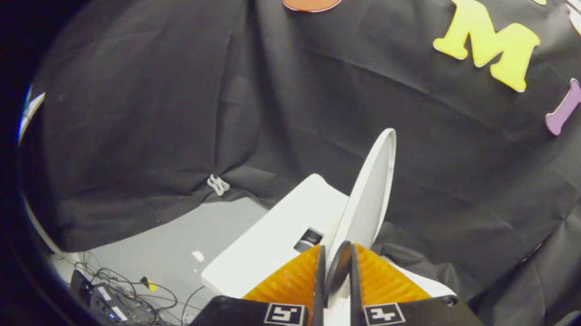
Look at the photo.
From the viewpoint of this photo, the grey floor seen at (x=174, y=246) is 33.4in away.
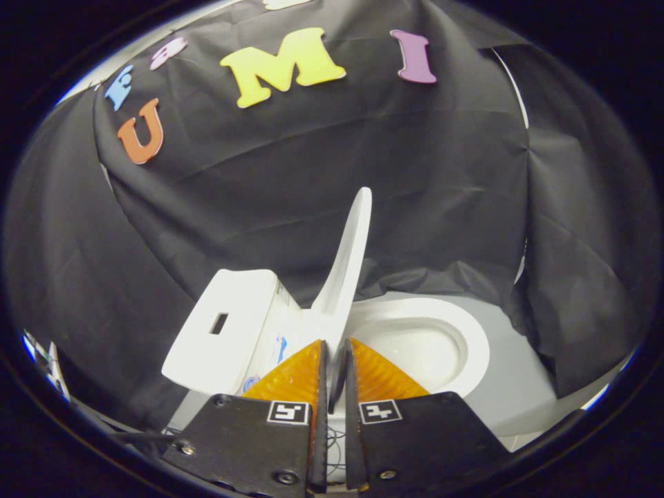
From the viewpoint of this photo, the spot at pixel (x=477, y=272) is 41.0in away.
